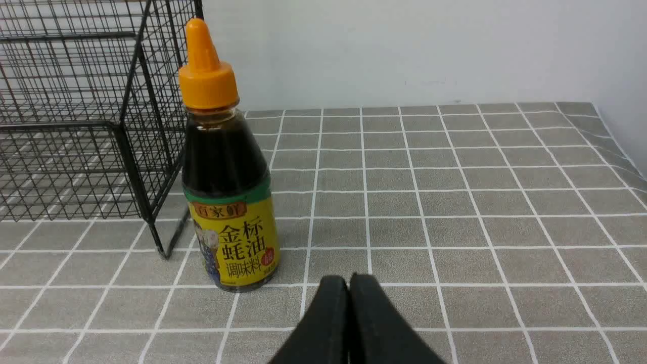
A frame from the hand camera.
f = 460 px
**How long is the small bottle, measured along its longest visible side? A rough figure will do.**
I'd say 18cm.

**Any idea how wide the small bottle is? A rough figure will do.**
The small bottle: about 5cm.

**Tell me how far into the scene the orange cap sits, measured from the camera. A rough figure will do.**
25cm from the camera.

